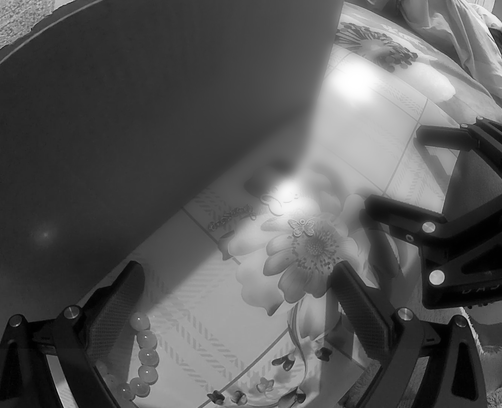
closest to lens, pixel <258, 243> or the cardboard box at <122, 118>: the cardboard box at <122, 118>
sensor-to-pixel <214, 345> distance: 3.7 inches
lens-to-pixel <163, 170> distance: 3.5 inches
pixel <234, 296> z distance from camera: 4.2 inches
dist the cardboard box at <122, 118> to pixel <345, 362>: 5.5 inches
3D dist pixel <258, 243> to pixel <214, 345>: 2.2 inches
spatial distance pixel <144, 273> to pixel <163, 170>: 2.2 inches
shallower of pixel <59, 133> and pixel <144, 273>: pixel <59, 133>
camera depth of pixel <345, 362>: 3.5 inches
